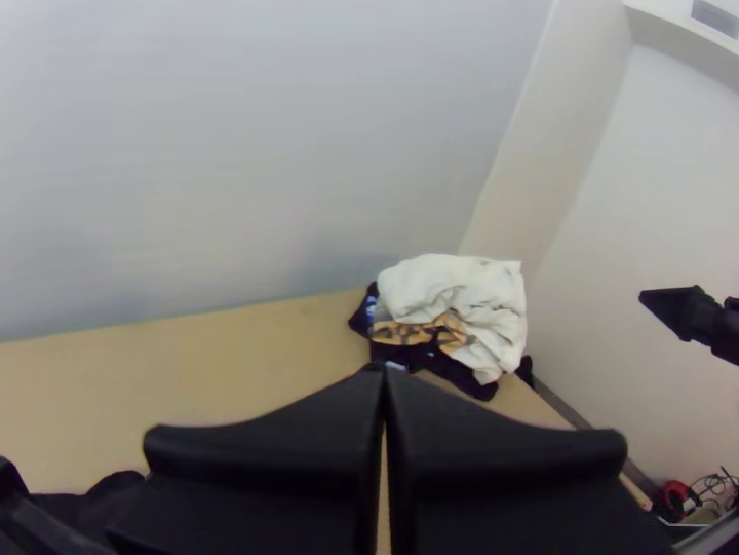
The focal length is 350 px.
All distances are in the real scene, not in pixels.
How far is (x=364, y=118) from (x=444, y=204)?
380 millimetres

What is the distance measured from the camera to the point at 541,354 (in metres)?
1.865

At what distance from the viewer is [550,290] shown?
5.839 ft

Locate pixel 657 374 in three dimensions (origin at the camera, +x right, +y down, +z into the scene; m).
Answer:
(1.501, 0.503, 1.348)

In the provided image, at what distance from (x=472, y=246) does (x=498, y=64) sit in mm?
595

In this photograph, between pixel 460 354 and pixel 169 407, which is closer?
pixel 169 407

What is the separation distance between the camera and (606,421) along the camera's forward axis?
158.8 cm

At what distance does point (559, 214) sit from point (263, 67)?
1.579m

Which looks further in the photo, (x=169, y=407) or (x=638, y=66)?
(x=638, y=66)

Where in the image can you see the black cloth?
[101,500]

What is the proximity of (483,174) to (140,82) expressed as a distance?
2.877 ft

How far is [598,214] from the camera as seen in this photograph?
59.84 inches

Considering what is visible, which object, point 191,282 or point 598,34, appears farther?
point 598,34

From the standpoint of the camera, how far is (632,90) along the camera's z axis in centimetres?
123.7

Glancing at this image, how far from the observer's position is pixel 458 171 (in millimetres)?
867

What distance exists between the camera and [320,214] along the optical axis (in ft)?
2.201

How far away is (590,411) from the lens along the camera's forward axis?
1656mm

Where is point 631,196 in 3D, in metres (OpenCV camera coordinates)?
(1.291, -0.408, 1.370)
